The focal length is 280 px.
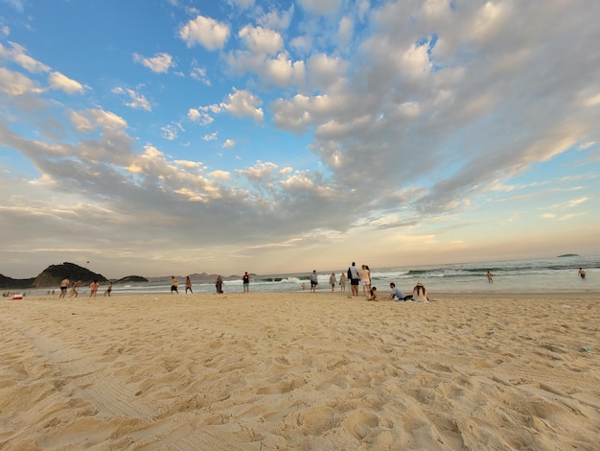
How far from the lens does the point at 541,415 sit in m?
2.50

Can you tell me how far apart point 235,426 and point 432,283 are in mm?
29123

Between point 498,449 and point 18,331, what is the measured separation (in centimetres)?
1083

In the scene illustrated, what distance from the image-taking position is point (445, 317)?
329 inches

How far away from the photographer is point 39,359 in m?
4.75

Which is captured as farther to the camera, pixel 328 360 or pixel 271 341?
pixel 271 341

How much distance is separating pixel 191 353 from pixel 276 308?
701 cm

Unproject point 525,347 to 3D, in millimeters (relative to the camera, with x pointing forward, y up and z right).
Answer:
(4781, -2111, 3898)

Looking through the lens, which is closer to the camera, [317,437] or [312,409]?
[317,437]

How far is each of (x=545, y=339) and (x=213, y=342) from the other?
655 centimetres

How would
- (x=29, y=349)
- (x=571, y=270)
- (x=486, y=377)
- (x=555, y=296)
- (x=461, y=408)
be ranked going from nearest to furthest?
(x=461, y=408) → (x=486, y=377) → (x=29, y=349) → (x=555, y=296) → (x=571, y=270)

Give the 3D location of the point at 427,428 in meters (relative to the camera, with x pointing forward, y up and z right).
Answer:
(2.32, -1.70, 1.07)

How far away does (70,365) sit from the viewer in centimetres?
439

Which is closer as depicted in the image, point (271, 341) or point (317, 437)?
point (317, 437)

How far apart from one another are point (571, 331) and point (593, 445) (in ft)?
17.5

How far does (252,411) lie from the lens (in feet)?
9.00

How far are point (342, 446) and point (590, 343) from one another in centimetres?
571

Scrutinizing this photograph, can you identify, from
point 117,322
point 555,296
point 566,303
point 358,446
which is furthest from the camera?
point 555,296

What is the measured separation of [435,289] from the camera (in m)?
22.4

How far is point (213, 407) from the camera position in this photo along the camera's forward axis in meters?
2.85

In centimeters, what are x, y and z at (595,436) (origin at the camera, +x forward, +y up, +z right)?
(220, -167, 235)

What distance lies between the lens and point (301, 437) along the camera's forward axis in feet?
7.46

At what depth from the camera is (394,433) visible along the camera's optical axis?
2.27 meters
